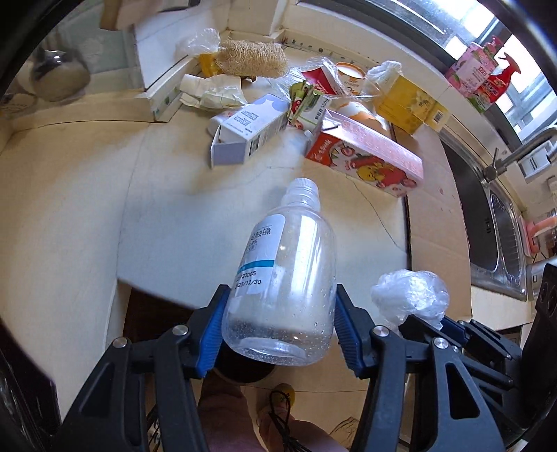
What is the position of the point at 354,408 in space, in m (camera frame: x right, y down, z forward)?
(0.400, 0.895, 0.789)

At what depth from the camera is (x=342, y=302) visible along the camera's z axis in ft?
0.32

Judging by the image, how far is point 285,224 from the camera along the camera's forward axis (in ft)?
0.35

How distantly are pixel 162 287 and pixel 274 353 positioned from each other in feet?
0.39

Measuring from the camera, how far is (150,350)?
6.5cm

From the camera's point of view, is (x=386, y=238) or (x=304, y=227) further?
(x=386, y=238)

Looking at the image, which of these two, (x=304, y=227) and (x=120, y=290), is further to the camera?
(x=120, y=290)

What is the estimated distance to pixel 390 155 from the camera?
0.19m

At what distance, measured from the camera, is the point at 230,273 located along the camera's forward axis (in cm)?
17.3

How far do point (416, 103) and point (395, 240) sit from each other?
0.24 m

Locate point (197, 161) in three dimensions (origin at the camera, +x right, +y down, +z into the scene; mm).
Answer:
(-81, -76, 199)

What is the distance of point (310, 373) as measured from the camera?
817 millimetres

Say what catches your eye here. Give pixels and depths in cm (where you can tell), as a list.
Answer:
- steel sink [501,236]
- cream counter [173,208]: 17.9 cm
- clear plastic bottle [282,278]
- loofah [251,61]: 19.2 cm
- yellow box [410,104]: 24.8 cm

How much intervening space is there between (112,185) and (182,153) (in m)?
0.09

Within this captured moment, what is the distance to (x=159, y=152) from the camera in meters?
0.19

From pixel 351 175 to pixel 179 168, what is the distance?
189 millimetres

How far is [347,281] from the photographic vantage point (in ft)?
0.63

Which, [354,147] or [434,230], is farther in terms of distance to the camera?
[434,230]
